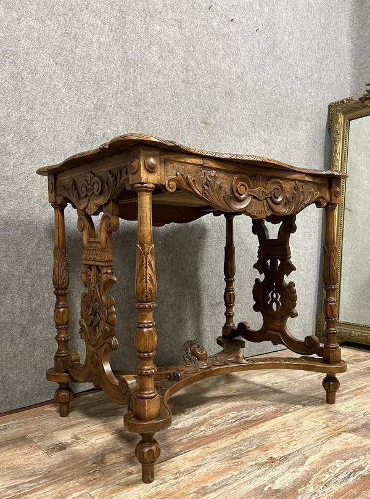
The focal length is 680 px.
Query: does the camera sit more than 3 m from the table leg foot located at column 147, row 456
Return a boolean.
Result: false
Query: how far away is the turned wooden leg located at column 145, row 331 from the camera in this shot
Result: 1.7 m
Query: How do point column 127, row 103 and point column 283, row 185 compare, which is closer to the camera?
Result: point column 283, row 185
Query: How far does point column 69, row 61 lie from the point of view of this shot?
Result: 2.3 m
